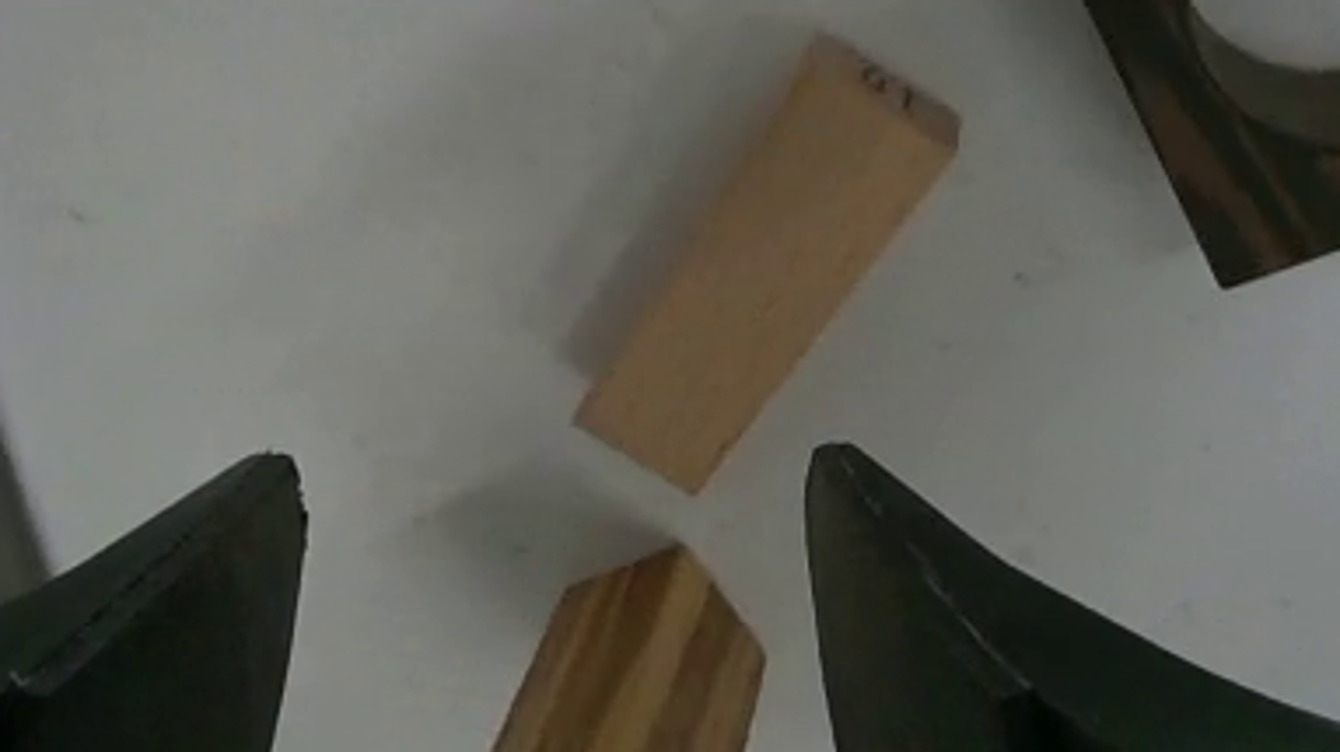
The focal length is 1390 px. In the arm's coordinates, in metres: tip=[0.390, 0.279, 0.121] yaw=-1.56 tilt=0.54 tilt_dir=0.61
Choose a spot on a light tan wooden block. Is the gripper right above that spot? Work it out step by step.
Light tan wooden block: at (855, 145)
Going straight down, the gripper lands at: (709, 244)
Offset right in the picture ≈ 0.020 m
Offset up in the picture ≈ 0.018 m
Picture right, in the arm's axes = (cos(yaw), sin(yaw)) = (cos(-1.56), sin(-1.56)) = (0.011, -1.000)
Picture up, in the arm's axes = (-sin(yaw), cos(yaw)) = (1.000, 0.011)
Move = offset right · picture right + offset up · picture up = 0.020 · (0.011, -1.000) + 0.018 · (1.000, 0.011) = (0.018, -0.020) m
Target = tip + move = (0.390, 0.279) + (0.018, -0.020) = (0.408, 0.259) m
Distance to move = √(0.018² + (-0.020)²) = 0.027 m
Lined up (within 0.02 m)? 0.027 ≥ 0.02, so no
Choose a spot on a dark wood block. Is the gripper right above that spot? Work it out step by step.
Dark wood block: at (1289, 166)
Going straight down, the gripper lands at: (709, 244)
Offset right in the picture ≈ 0.073 m
Offset up in the picture ≈ 0.024 m
Picture right, in the arm's axes = (cos(yaw), sin(yaw)) = (cos(-1.56), sin(-1.56)) = (0.011, -1.000)
Picture up, in the arm's axes = (-sin(yaw), cos(yaw)) = (1.000, 0.011)
Move = offset right · picture right + offset up · picture up = 0.073 · (0.011, -1.000) + 0.024 · (1.000, 0.011) = (0.025, -0.073) m
Target = tip + move = (0.390, 0.279) + (0.025, -0.073) = (0.415, 0.206) m
Distance to move = √(0.025² + (-0.073)²) = 0.077 m
Lined up (within 0.02 m)? 0.077 ≥ 0.02, so no
